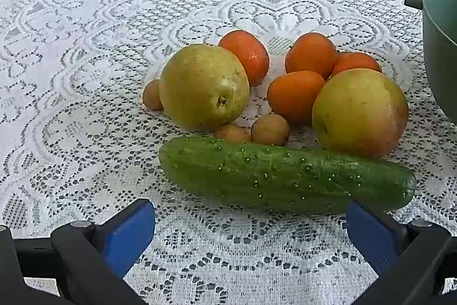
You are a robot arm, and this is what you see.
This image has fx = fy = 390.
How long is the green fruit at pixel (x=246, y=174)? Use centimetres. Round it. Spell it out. fifteen centimetres
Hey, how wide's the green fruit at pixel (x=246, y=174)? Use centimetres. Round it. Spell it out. four centimetres
